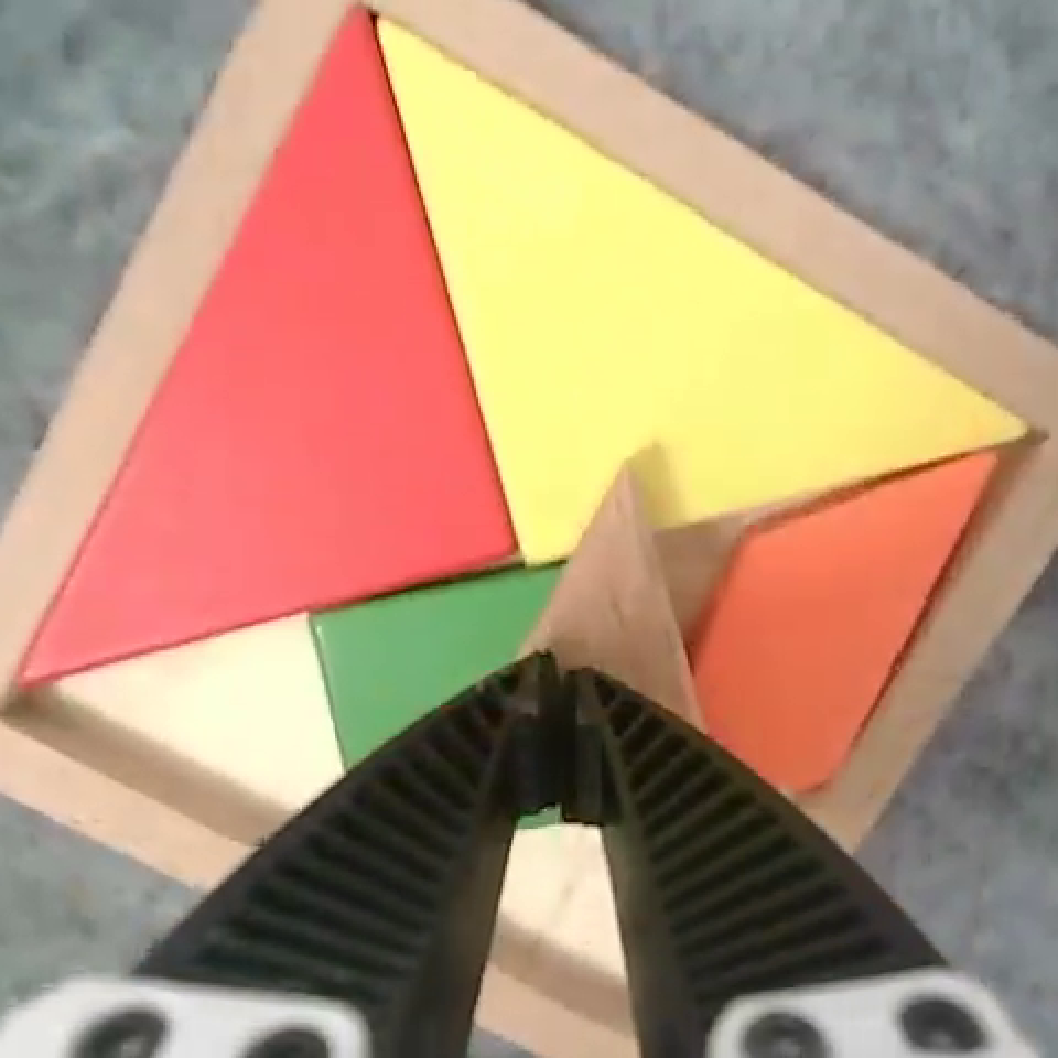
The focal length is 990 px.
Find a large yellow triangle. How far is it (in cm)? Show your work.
Location: (640, 331)
Edge pixels: (514, 522), (706, 221)
Apparent size = √((706 - 514)² + (522 - 221)²) = 357 px
Actual size ≈ 4.5 cm
Depth = focal length · actual size / apparent size = 990 · 4.5 / 357 = 12.5 cm
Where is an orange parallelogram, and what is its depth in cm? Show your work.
Location: (838, 620)
Edge pixels: (741, 539), (912, 634)
Apparent size = √((912 - 741)² + (634 - 539)²) = 196 px
Actual size ≈ 2.6 cm
Depth = focal length · actual size / apparent size = 990 · 2.6 / 196 = 13.1 cm
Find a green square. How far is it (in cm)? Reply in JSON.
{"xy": [422, 673], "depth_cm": 13.1}
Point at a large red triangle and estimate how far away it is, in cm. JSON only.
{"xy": [289, 441], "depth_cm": 12.4}
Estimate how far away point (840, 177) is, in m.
0.130
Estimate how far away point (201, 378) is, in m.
0.122
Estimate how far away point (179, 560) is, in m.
0.127
